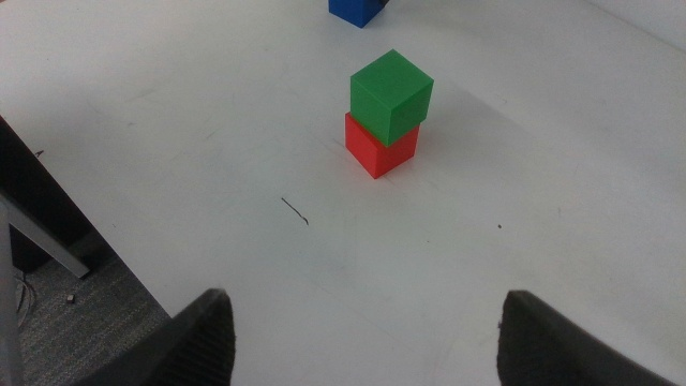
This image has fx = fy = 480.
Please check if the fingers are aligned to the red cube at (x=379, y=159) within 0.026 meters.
no

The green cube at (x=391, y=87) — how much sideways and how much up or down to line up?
0.032 meters to the right, then 0.013 meters up

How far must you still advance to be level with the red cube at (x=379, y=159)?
roughly 0.334 meters

